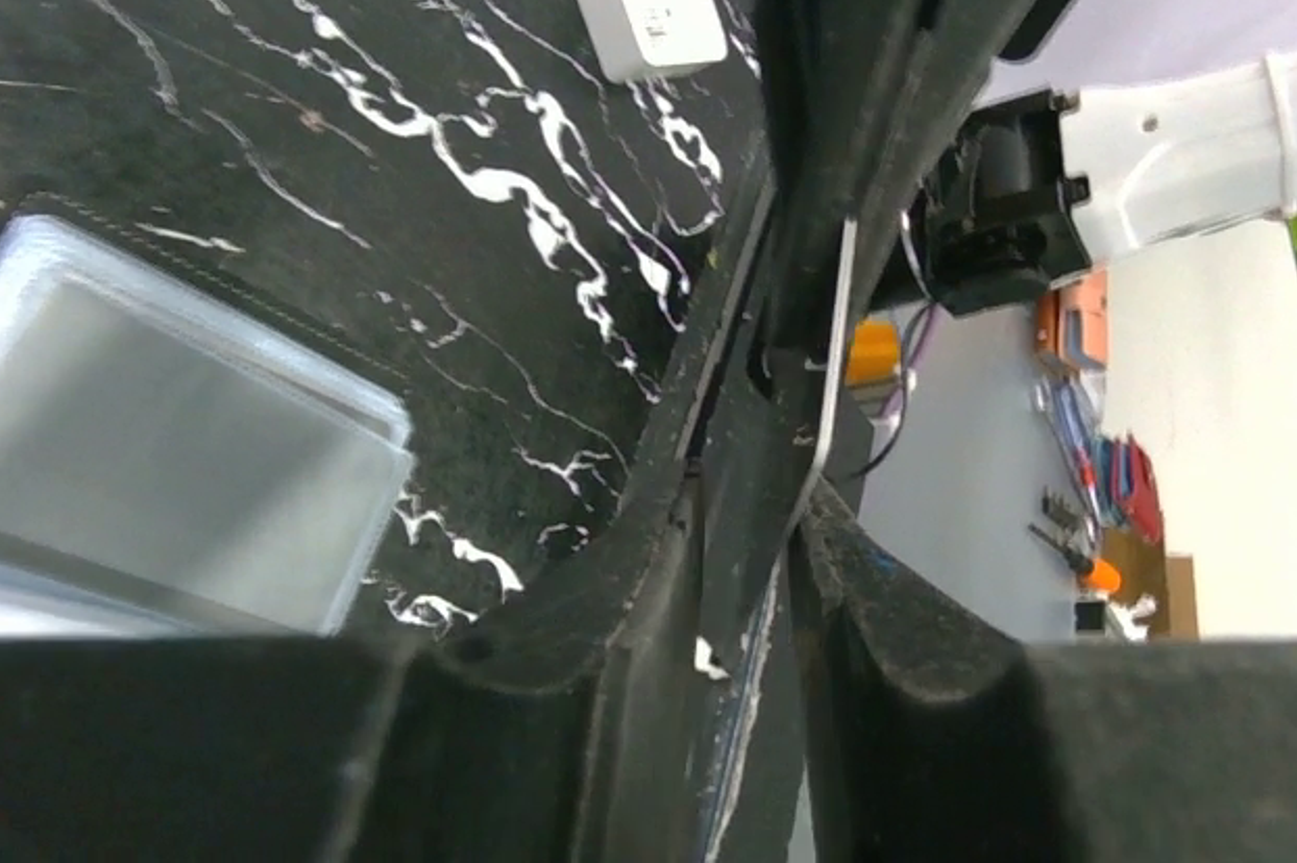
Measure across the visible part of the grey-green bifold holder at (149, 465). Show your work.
True size ~ 7.2 cm
Opposite edges: (66, 616), (222, 305)
Size in the image = sqrt((222 - 66)**2 + (616 - 305)**2) = 348 px
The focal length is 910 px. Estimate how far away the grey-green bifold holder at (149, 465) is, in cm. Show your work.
Depth = focal length * true size / size in the image = 910 * 7.2 / 348 = 18.8 cm
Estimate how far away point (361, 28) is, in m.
0.280
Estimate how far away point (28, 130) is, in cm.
20.0
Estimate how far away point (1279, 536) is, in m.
2.284
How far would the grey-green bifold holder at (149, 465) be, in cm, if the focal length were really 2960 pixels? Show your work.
Depth = focal length * true size / size in the image = 2960 * 7.2 / 348 = 61.2 cm
